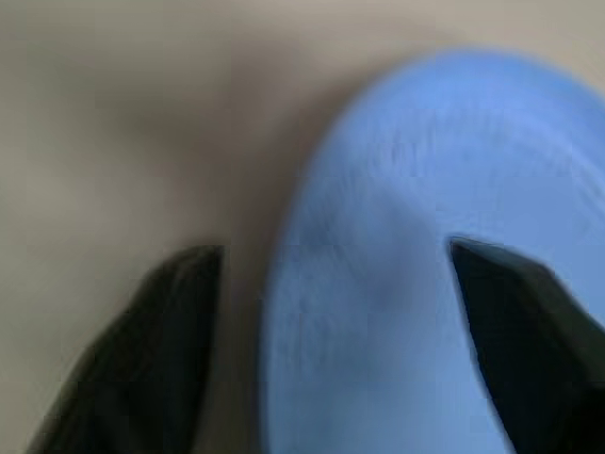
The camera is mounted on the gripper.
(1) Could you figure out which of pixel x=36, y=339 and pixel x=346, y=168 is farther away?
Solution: pixel x=346, y=168
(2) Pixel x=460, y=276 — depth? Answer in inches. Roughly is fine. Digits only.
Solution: 4
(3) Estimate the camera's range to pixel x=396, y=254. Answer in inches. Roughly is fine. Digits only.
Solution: 5
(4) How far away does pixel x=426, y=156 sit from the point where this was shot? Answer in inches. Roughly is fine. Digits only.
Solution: 5
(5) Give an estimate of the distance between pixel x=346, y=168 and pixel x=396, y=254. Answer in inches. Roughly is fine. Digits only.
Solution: 1
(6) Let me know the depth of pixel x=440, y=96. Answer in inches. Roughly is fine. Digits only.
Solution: 5
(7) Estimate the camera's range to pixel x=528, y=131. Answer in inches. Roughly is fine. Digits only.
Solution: 6
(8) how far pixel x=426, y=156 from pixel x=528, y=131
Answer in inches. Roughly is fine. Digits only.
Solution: 2
